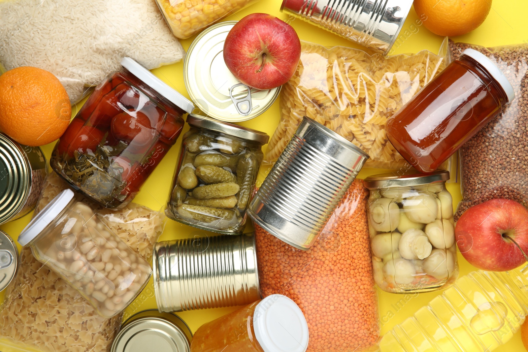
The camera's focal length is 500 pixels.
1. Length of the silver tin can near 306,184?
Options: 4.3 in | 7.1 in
4.3 in
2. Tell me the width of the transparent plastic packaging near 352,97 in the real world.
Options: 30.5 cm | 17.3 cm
17.3 cm
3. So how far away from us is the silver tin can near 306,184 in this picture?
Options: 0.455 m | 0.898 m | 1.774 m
0.455 m
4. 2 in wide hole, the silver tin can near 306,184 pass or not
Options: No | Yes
No
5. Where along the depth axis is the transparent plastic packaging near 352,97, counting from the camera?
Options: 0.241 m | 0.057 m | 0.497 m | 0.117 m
0.497 m
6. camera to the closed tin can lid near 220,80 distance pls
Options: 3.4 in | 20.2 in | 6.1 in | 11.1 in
20.2 in
